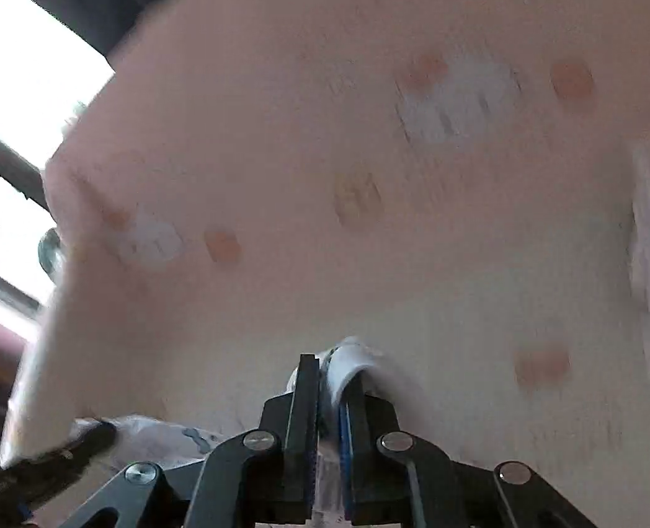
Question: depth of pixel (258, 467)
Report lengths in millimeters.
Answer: Somewhere near 74mm.

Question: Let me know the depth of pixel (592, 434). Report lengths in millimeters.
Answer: The camera is 257mm from pixel (592, 434).

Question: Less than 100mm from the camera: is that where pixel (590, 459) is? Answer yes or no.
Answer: No

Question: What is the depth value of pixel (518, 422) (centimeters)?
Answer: It's 30.8cm away.

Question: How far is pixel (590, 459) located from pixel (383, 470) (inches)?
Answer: Best guess: 12.1in.

